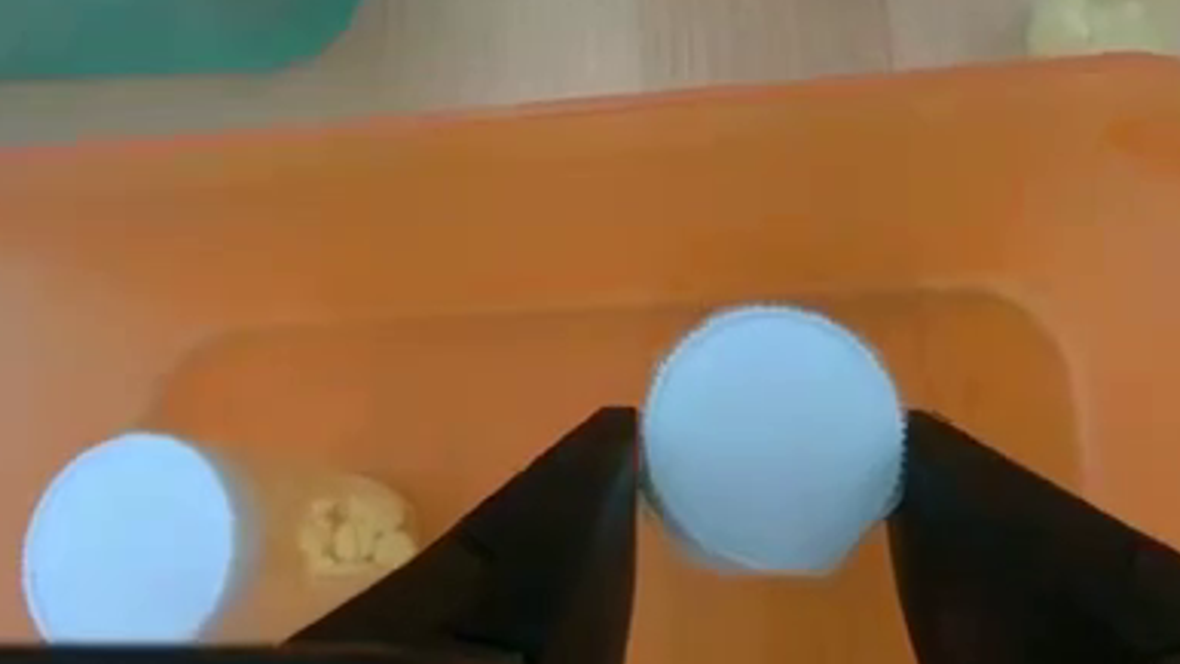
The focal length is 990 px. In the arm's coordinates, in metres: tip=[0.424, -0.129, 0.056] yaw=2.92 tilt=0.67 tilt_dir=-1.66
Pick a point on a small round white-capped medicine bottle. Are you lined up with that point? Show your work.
Small round white-capped medicine bottle: at (774, 439)
Spot straight below the gripper: (763, 471)
Offset right in the picture: about 0.002 m
Offset up in the picture: about 0.001 m
Picture right, in the arm's axes = (cos(yaw), sin(yaw)) = (cos(2.92), sin(2.92)) = (-0.976, 0.220)
Picture up, in the arm's axes = (-sin(yaw), cos(yaw)) = (-0.220, -0.976)
Move = offset right * picture right + offset up * picture up = 0.002 * (-0.976, 0.220) + 0.001 * (-0.220, -0.976) = (-0.002, -0.001) m
New position = tip + move = (0.424, -0.129) + (-0.002, -0.001) = (0.422, -0.130) m
Length of the move = sqrt((-0.002)^2 + (-0.001)^2) = 0.002 m
Lined up (within 0.02 m)? 0.002 < 0.02, so yes
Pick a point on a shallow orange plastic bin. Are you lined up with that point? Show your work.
Shallow orange plastic bin: at (1154, 289)
Spot straight below the gripper: (763, 471)
Offset right in the picture: about 0.058 m
Offset up in the picture: about 0.029 m
Picture right, in the arm's axes = (cos(yaw), sin(yaw)) = (cos(2.92), sin(2.92)) = (-0.976, 0.220)
Picture up, in the arm's axes = (-sin(yaw), cos(yaw)) = (-0.220, -0.976)
Move = offset right * picture right + offset up * picture up = 0.058 * (-0.976, 0.220) + 0.029 * (-0.220, -0.976) = (-0.063, -0.016) m
New position = tip + move = (0.424, -0.129) + (-0.063, -0.016) = (0.361, -0.145) m
Length of the move = sqrt((-0.063)^2 + (-0.016)^2) = 0.065 m
Lined up (within 0.02 m)? 0.065 >= 0.02, so no
